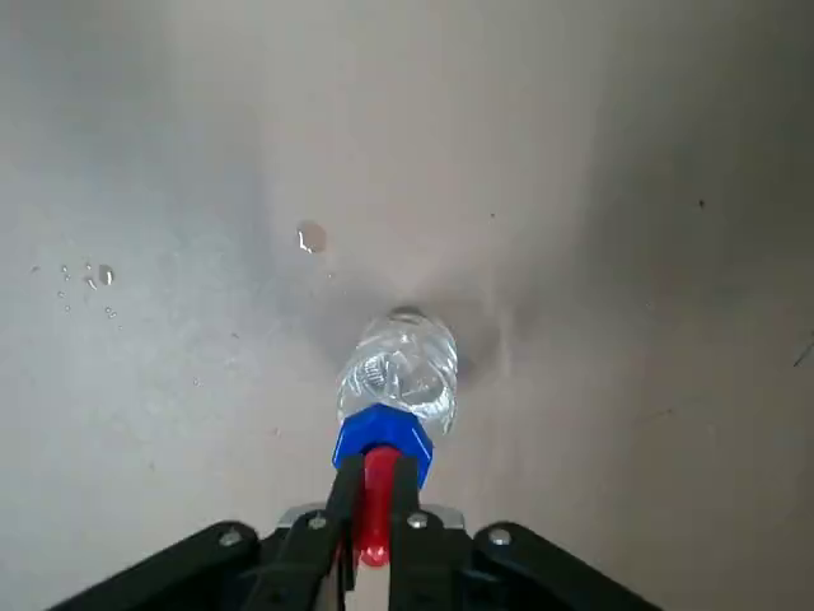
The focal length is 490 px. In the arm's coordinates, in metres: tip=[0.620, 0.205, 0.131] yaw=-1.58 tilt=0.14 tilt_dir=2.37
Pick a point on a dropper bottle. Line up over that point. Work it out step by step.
Dropper bottle: pixel (397, 369)
Spot straight below the gripper: (389, 453)
Gap right in the picture ≈ -0.002 m
Gap up in the picture ≈ 0.015 m
Picture right, in the arm's axes = (cos(yaw), sin(yaw)) = (cos(-1.58), sin(-1.58)) = (-0.009, -1.000)
Picture up, in the arm's axes = (-sin(yaw), cos(yaw)) = (1.000, -0.009)
Move = gap right × picture right + gap up × picture up = -0.002 × (-0.009, -1.000) + 0.015 × (1.000, -0.009) = (0.015, 0.002) m
New position = tip + move = (0.620, 0.205) + (0.015, 0.002) = (0.635, 0.207) m
Length of the move = √(0.015² + 0.002²) = 0.015 m
Lined up to begin with (within 0.02 m)? 0.015 < 0.02, so yes
